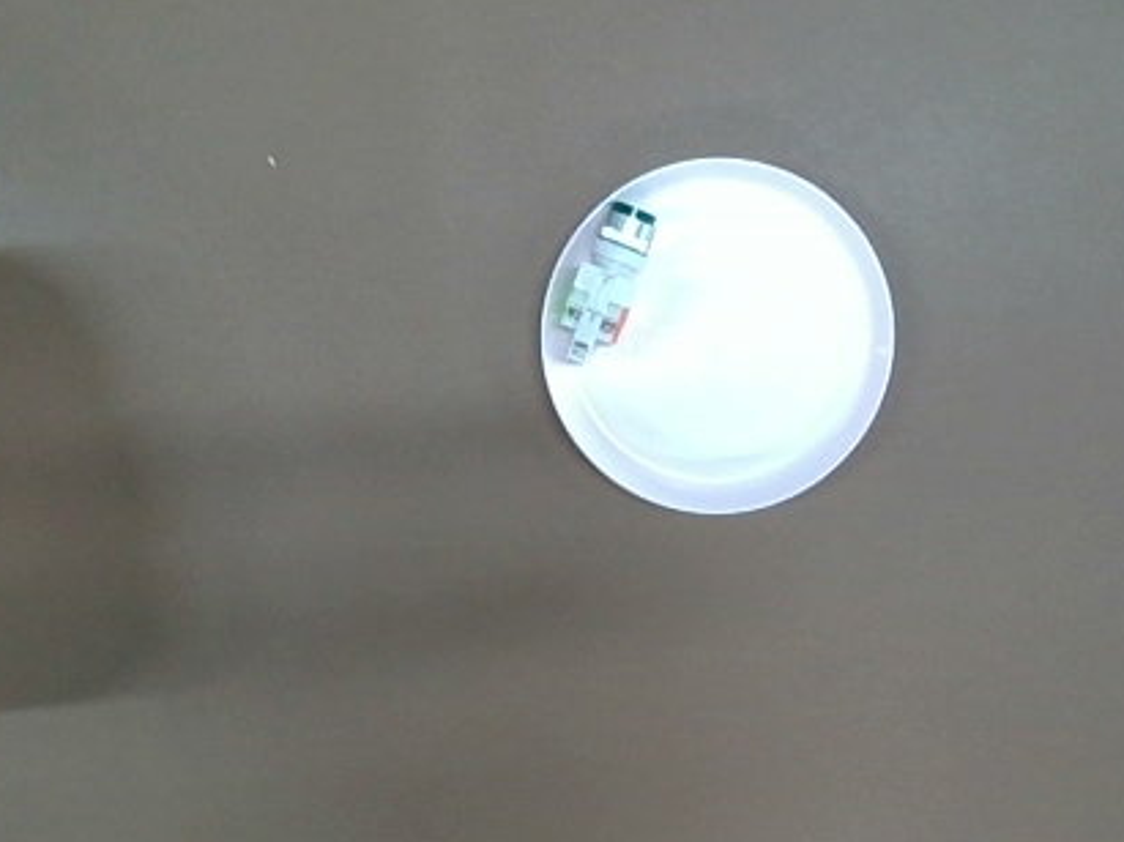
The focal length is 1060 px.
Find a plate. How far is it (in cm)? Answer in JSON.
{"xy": [745, 375], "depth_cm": 57.1}
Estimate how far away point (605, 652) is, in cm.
60.2
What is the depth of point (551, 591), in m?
0.595
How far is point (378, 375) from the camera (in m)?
0.572
